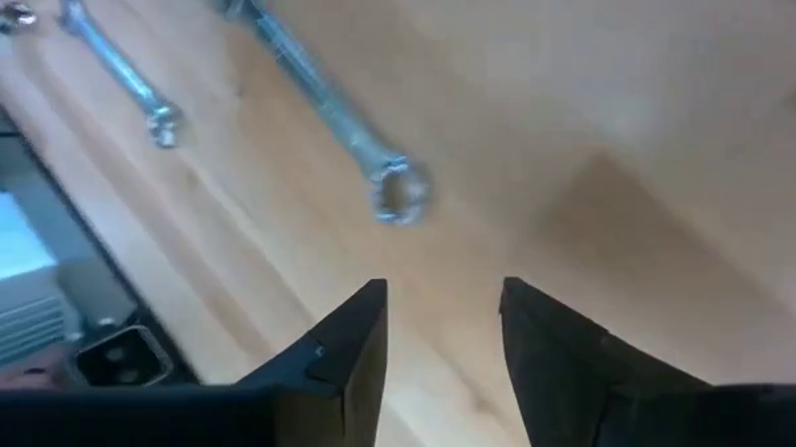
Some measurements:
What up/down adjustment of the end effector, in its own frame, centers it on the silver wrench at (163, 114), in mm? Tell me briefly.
Move 33 millimetres up.
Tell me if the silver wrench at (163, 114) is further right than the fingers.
nope
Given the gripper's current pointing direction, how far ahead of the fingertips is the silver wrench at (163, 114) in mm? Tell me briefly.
119 millimetres forward.
